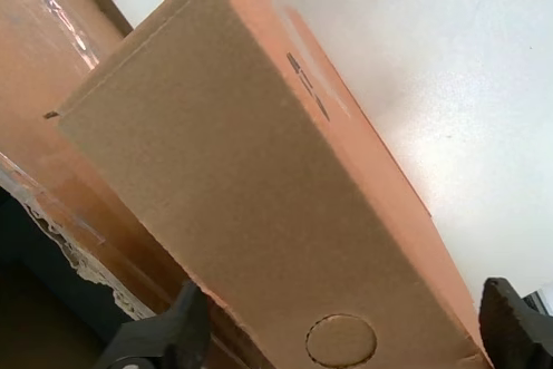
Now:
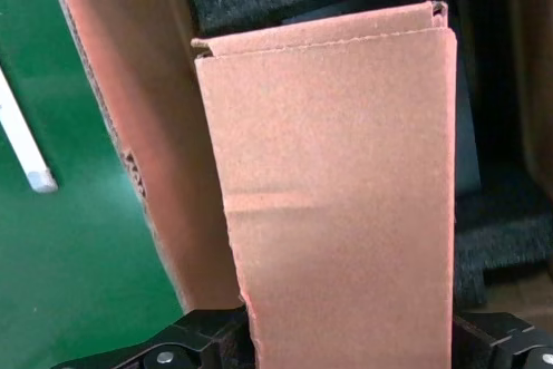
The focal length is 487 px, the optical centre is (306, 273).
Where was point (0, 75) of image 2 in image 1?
out of view
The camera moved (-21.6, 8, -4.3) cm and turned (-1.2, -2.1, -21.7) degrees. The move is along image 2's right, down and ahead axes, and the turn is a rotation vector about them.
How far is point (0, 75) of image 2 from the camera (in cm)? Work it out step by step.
In image 1: out of view, so can't triangulate
Estimated depth ≈ 90.0 cm
